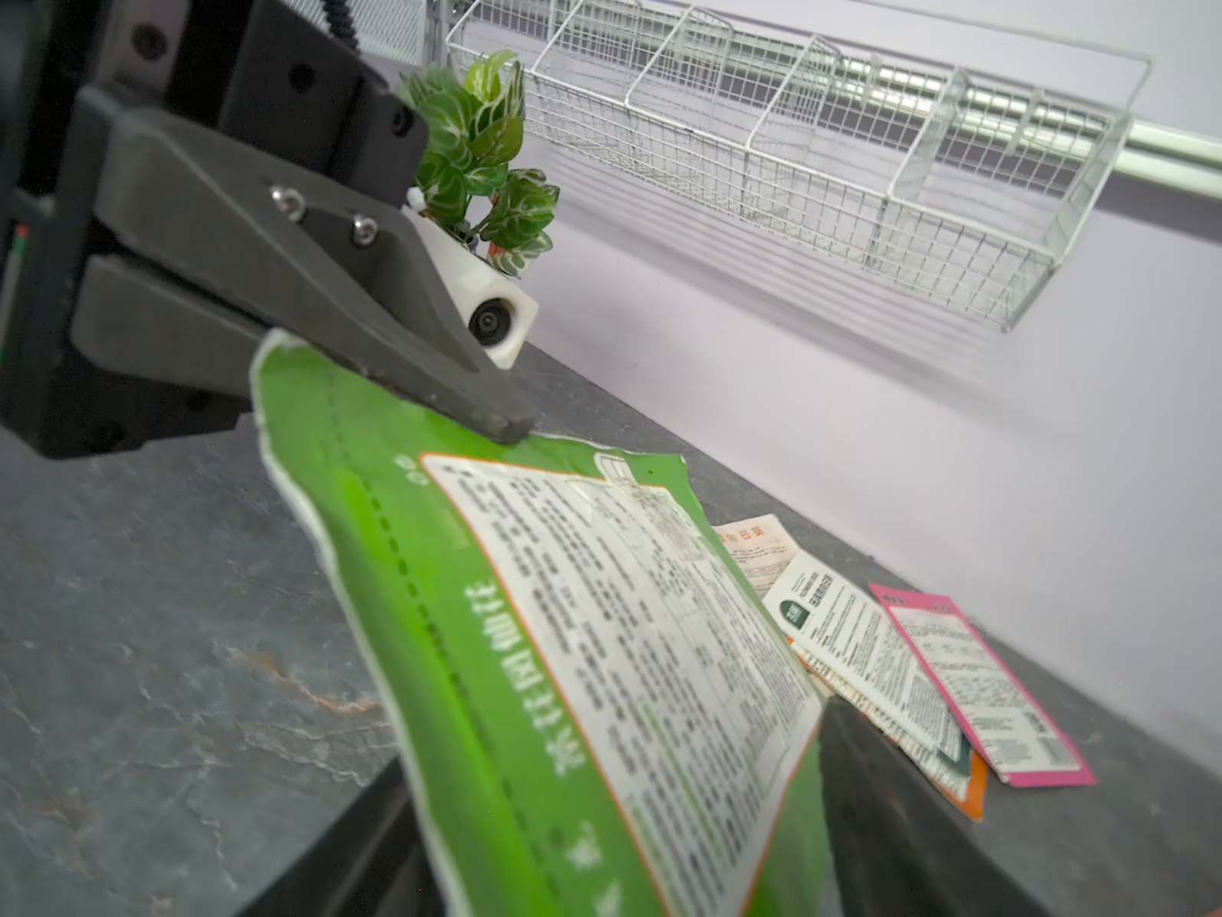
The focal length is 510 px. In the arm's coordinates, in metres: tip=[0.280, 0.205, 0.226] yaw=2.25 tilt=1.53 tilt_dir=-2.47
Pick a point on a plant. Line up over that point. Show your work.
Plant: pixel (470, 112)
Going straight down, the gripper lands at: (642, 739)
Gap right in the image: about -0.134 m
Gap up in the image: about 0.326 m
Image right, in the arm's axes = (cos(yaw), sin(yaw)) = (cos(2.25), sin(2.25)) = (-0.628, 0.778)
Image up, in the arm's axes = (-sin(yaw), cos(yaw)) = (-0.778, -0.628)
Move = gap right * image right + gap up * image up = -0.134 * (-0.628, 0.778) + 0.326 * (-0.778, -0.628) = (-0.169, -0.309) m
Target = tip + move = (0.280, 0.205) + (-0.169, -0.309) = (0.111, -0.104) m
Distance to move = sqrt((-0.169)^2 + (-0.309)^2) = 0.352 m
Lined up already (within 0.02 m)? 0.352 >= 0.02, so no
